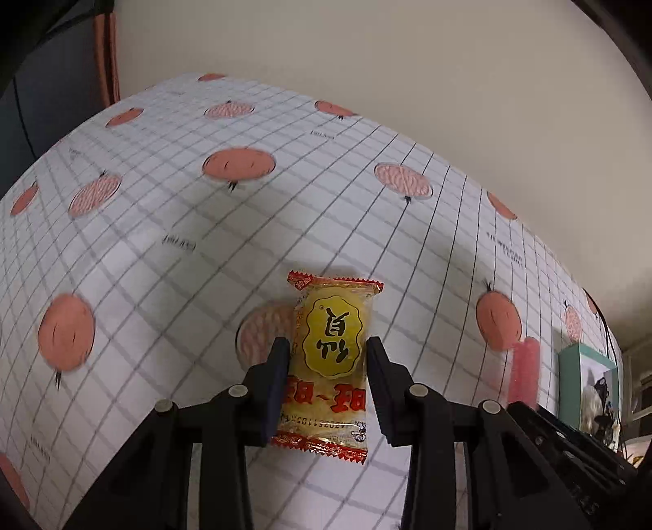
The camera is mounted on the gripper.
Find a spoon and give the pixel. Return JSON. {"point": null}
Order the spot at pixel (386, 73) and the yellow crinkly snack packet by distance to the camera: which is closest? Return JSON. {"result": "yellow crinkly snack packet"}
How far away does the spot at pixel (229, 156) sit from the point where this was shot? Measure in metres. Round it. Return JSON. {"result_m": 0.22}
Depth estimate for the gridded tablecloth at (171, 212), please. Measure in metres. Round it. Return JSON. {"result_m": 0.17}
